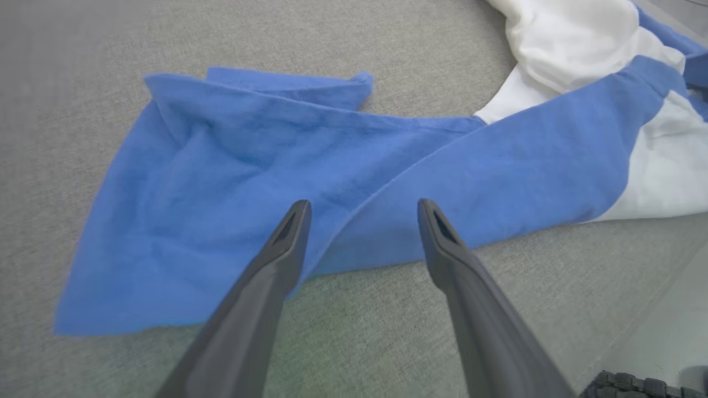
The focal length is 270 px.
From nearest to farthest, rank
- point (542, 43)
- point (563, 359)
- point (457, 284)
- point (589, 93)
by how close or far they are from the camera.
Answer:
point (457, 284)
point (563, 359)
point (589, 93)
point (542, 43)

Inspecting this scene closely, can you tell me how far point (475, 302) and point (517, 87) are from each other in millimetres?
182

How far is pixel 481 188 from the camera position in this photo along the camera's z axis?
14.4 cm

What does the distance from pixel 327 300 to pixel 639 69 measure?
9.89 inches

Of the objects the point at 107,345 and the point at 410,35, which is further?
the point at 410,35

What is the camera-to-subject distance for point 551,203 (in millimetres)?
150

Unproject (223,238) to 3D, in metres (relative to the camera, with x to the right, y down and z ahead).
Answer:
(-0.060, 0.024, 0.125)

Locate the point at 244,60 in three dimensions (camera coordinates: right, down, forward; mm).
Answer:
(-73, -85, 178)

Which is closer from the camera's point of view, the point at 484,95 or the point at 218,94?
the point at 218,94

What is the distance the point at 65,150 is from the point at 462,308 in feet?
0.647

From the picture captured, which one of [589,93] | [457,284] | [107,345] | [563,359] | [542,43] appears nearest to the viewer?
[457,284]

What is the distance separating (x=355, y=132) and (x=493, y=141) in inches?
3.11

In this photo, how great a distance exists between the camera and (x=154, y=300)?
4.33 inches

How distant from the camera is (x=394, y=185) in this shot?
0.133 metres

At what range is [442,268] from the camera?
79 millimetres

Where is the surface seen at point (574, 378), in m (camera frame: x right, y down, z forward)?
(0.112, 0.097, 0.128)

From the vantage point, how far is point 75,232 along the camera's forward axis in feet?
0.382

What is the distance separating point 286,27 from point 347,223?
16.4 centimetres

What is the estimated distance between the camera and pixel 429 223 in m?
0.090

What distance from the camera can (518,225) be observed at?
0.145 m

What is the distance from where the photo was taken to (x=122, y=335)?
10.7 cm

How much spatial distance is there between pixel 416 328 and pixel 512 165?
0.337 feet
